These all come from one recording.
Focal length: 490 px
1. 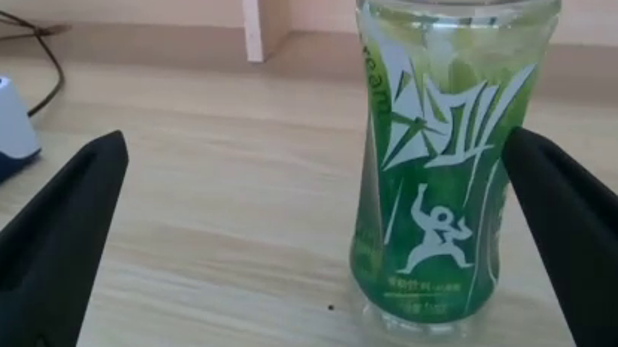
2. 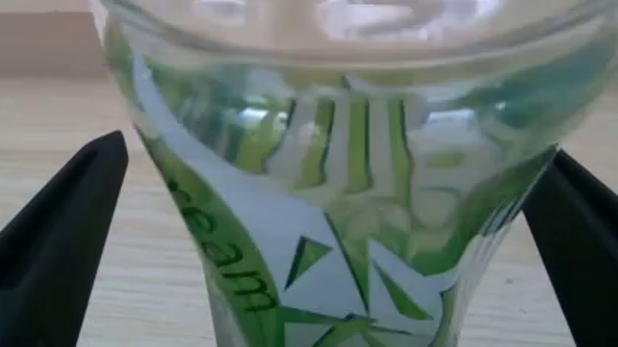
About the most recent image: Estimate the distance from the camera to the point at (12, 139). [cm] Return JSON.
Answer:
{"estimate_cm": 33.0}
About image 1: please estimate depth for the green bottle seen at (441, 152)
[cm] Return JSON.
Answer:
{"estimate_cm": 16.4}
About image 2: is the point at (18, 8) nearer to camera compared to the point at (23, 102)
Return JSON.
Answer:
{"estimate": false}
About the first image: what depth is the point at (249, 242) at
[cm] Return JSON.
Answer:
{"estimate_cm": 30.3}
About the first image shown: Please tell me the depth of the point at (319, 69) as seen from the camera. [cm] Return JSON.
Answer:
{"estimate_cm": 49.8}
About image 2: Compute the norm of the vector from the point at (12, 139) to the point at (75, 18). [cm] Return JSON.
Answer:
{"estimate_cm": 19.6}
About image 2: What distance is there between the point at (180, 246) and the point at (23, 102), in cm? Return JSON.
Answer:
{"estimate_cm": 21.8}
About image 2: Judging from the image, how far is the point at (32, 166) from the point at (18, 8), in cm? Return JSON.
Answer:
{"estimate_cm": 27.4}
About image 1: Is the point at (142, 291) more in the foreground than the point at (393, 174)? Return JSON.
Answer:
{"estimate": false}
